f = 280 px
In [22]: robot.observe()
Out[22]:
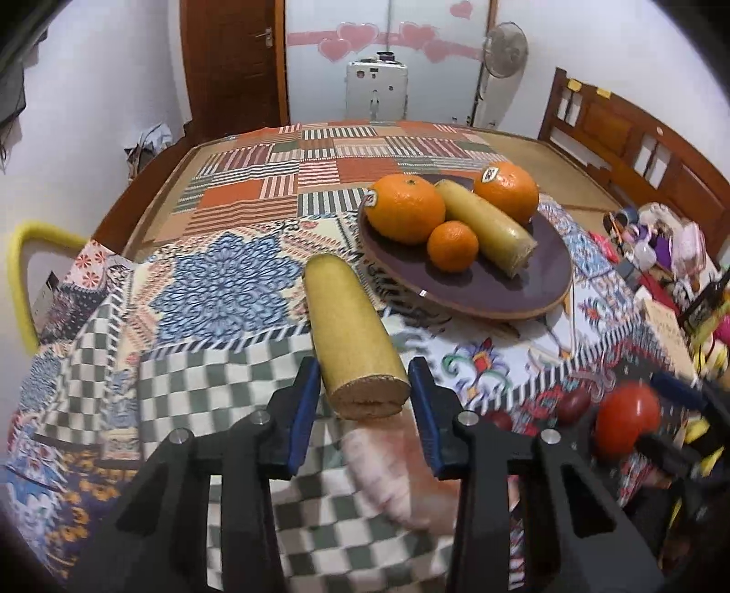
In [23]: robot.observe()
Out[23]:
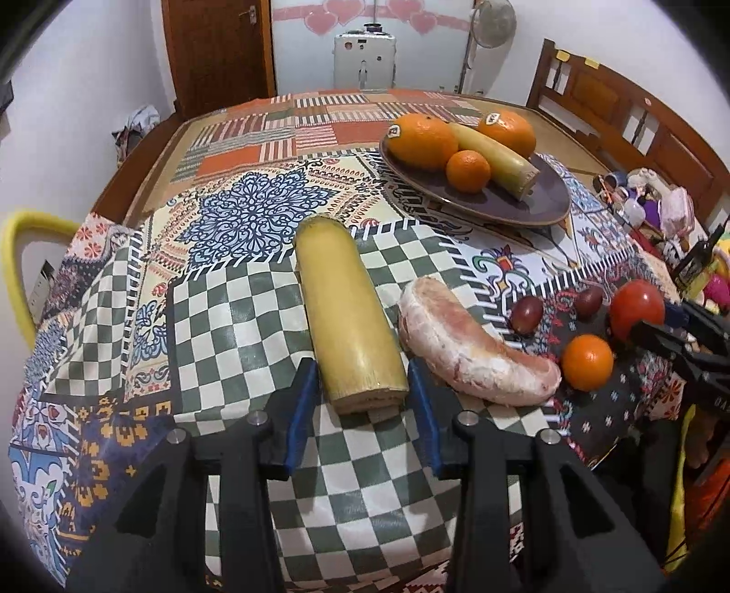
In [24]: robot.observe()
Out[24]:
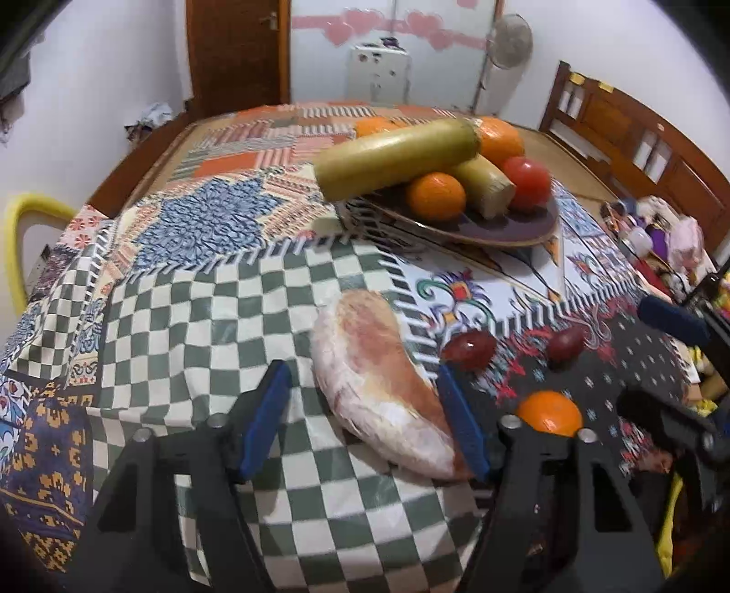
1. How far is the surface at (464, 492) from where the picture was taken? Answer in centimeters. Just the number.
9.0
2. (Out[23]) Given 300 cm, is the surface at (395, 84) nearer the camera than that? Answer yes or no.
Yes
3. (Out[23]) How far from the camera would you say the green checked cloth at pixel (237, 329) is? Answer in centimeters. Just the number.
14.8
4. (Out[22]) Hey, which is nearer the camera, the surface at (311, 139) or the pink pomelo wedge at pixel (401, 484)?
pink pomelo wedge at pixel (401, 484)
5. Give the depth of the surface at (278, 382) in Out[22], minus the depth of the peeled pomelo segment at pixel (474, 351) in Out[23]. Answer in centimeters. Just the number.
3.4
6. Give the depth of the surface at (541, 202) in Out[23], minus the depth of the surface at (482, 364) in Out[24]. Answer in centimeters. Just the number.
9.5
